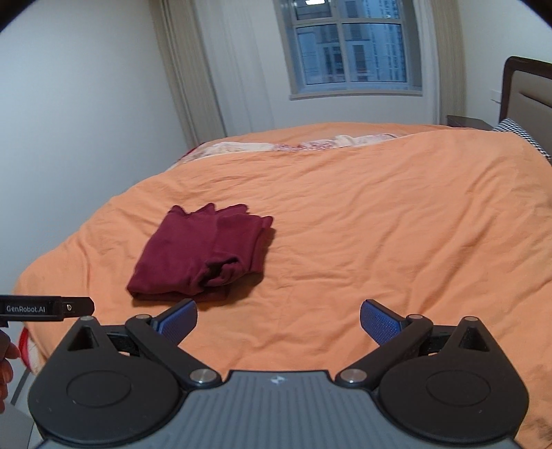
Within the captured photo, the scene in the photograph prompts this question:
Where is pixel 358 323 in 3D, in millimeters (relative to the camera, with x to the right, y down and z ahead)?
(117, 117, 362)

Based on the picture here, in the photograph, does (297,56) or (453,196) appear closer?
(453,196)

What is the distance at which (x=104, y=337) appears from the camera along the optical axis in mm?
68

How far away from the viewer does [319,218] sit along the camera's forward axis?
0.56m

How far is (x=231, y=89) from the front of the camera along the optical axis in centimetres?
237.8

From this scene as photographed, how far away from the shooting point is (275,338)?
1.198ft

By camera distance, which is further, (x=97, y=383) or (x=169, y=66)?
(x=169, y=66)

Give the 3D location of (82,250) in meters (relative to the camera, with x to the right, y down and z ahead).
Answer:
(-0.636, 0.016, 0.647)

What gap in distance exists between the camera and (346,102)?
90.15 inches

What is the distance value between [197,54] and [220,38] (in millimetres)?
306

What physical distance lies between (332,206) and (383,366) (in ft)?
1.80

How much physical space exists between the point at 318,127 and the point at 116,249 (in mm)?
1259

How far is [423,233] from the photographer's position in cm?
46.6

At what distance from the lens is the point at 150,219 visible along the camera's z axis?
2.300ft

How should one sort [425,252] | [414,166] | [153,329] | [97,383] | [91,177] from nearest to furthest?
[97,383] → [153,329] → [425,252] → [414,166] → [91,177]

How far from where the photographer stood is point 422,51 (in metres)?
1.72

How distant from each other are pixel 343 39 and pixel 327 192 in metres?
2.69

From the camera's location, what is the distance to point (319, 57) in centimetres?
231.8

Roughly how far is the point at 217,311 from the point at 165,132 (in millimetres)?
2597

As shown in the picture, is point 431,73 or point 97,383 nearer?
point 97,383

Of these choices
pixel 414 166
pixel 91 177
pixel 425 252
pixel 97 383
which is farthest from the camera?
pixel 91 177

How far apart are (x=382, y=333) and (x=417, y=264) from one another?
0.36m

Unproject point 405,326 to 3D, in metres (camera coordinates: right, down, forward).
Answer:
(0.049, 0.032, 0.090)
